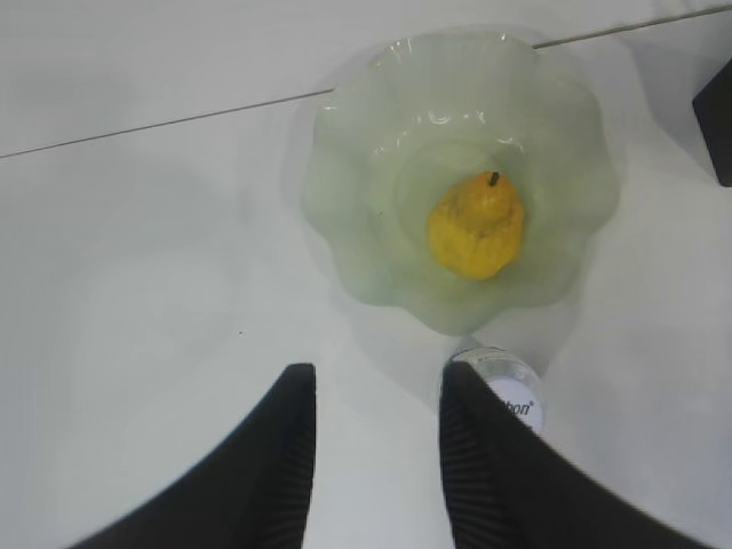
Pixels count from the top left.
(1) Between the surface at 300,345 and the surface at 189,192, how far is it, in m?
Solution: Somewhere around 0.163 m.
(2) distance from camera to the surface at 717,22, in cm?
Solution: It's roughly 44.4 cm from the lens.
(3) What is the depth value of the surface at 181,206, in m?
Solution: It's about 0.476 m away.
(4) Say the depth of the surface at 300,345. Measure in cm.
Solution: Close to 43.9 cm.
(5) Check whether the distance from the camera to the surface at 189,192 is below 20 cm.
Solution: no
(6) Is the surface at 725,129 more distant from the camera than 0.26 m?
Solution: yes
